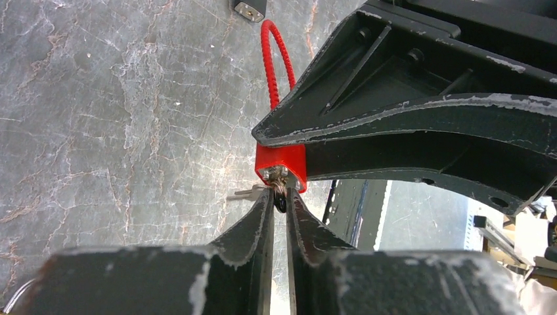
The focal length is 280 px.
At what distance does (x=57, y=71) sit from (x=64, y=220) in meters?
0.110

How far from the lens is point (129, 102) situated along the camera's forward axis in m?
0.238

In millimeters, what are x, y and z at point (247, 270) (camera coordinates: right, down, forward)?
(-5, 17, 42)

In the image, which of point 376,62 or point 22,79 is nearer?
point 376,62

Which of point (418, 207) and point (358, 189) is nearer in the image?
point (358, 189)

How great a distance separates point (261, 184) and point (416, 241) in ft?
1.176

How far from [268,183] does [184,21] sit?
0.687ft

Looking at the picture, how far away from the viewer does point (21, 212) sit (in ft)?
0.632

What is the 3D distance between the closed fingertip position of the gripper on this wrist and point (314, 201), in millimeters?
224

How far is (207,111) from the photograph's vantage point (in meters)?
0.281

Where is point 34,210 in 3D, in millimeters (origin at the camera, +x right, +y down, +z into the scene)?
(-174, 36, 197)

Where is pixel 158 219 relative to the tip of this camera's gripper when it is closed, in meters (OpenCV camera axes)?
(-0.107, 0.035, 0.098)

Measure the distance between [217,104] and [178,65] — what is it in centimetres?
5.0

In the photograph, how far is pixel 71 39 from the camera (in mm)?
215

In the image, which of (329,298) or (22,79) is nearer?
(329,298)

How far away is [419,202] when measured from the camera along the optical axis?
20.87 inches

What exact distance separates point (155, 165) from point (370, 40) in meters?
0.200

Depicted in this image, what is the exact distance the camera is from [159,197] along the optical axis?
0.249 m

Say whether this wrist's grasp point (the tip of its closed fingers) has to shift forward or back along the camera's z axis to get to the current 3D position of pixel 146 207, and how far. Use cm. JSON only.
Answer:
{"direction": "forward", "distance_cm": 9.3}

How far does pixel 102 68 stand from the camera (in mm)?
226

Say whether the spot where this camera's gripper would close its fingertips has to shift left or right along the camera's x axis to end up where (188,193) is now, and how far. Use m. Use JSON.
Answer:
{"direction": "left", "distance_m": 0.086}

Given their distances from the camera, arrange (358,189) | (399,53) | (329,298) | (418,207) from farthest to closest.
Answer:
1. (418,207)
2. (358,189)
3. (399,53)
4. (329,298)

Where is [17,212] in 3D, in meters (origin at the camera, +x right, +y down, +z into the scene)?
(-0.181, 0.037, 0.192)

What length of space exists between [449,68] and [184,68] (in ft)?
0.752

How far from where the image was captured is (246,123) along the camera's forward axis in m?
0.308

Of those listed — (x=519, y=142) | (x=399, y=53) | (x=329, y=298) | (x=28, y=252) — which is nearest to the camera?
(x=329, y=298)

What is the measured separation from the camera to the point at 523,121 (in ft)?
0.290
